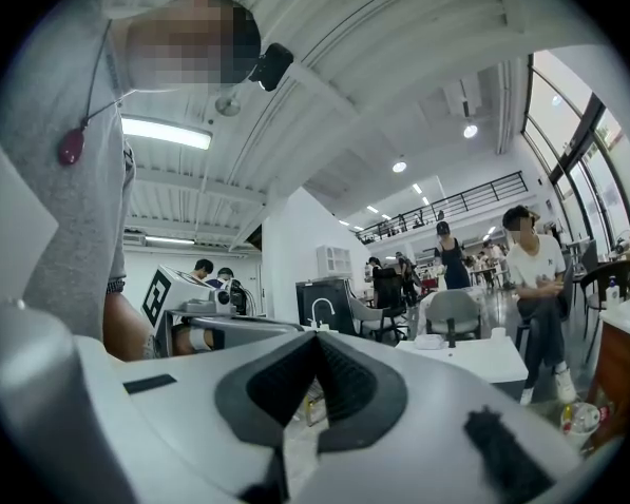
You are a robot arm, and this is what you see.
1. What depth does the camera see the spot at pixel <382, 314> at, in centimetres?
150.5 cm
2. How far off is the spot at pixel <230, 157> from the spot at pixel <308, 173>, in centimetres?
100.3 cm
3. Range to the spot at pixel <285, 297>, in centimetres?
198.0 cm
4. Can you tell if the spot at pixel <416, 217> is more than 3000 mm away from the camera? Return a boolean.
true
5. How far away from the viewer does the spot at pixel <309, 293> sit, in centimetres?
201.0 cm
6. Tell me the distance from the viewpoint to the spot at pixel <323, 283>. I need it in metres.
1.879 m
